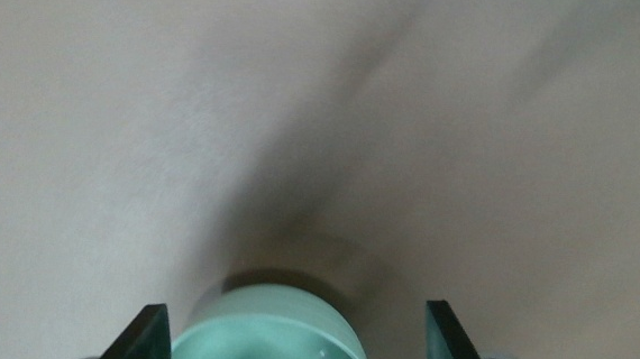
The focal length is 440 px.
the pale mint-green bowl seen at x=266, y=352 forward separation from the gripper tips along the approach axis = 12.2 cm
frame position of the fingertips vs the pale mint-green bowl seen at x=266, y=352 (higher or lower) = Higher
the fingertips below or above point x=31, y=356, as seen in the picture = Above
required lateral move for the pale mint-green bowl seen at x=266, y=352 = Left
